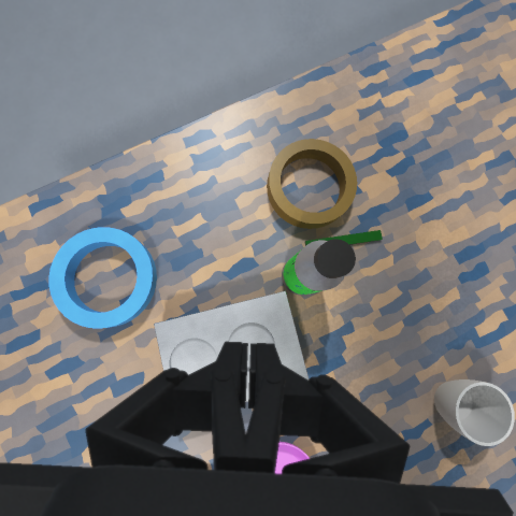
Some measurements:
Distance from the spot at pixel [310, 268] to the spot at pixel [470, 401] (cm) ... 26.5 cm
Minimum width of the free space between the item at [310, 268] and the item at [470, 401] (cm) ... 16.7 cm
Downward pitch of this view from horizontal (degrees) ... 80°
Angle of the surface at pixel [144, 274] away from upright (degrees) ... 90°
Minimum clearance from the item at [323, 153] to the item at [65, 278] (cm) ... 15.3 cm
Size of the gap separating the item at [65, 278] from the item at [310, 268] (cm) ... 14.3 cm
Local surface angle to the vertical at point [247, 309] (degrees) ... 90°
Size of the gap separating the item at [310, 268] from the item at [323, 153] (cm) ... 3.4 cm
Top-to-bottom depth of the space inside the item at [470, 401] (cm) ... 4.6 cm
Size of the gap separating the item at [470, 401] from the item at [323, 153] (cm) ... 21.4 cm
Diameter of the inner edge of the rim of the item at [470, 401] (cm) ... 5.4 cm
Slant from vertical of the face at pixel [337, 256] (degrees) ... 90°
